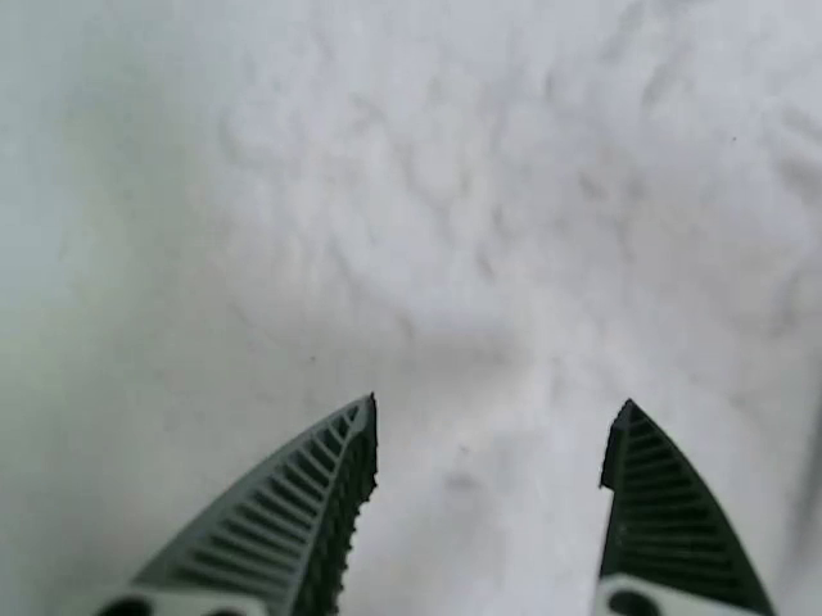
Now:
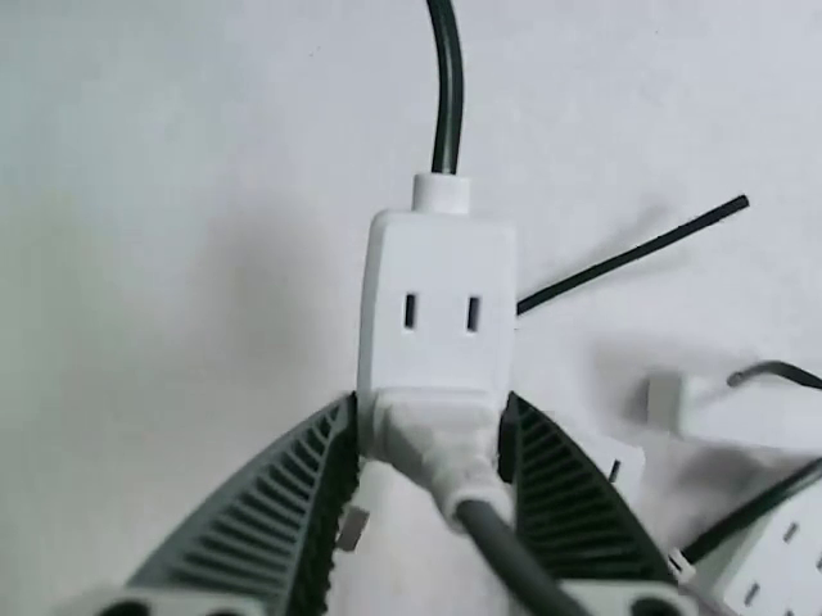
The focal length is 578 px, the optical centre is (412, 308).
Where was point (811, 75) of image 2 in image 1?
out of view
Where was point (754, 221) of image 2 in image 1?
out of view
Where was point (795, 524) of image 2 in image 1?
out of view
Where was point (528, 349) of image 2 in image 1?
out of view
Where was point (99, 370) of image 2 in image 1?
out of view
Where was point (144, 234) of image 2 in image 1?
out of view
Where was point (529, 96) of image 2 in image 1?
out of view
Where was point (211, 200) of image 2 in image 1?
out of view
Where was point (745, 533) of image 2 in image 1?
out of view
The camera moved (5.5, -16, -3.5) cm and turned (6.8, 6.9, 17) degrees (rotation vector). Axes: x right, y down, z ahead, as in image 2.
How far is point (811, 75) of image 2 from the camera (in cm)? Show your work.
In image 1: out of view, so can't triangulate
Estimated depth ≈ 21.6 cm
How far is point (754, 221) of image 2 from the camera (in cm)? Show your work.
In image 1: out of view, so can't triangulate
Estimated depth ≈ 21.0 cm
